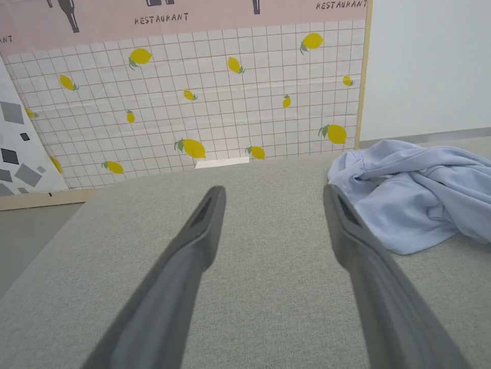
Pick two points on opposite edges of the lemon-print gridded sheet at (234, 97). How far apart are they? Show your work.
True size ≈ 124.1 cm
Opposite edges: (33, 122), (359, 83)
Size in pixels = √((359 − 33)² + (122 − 83)²) = 328 px
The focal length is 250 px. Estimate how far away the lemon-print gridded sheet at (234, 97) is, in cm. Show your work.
Depth = focal length × true size / size in pixels = 250 × 124.1 / 328 = 94.6 cm
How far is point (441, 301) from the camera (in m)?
0.232
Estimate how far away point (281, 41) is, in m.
0.851
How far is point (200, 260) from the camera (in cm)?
7.8
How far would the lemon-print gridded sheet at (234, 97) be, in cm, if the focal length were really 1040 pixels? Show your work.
Depth = focal length × true size / size in pixels = 1040 × 124.1 / 328 = 393.5 cm
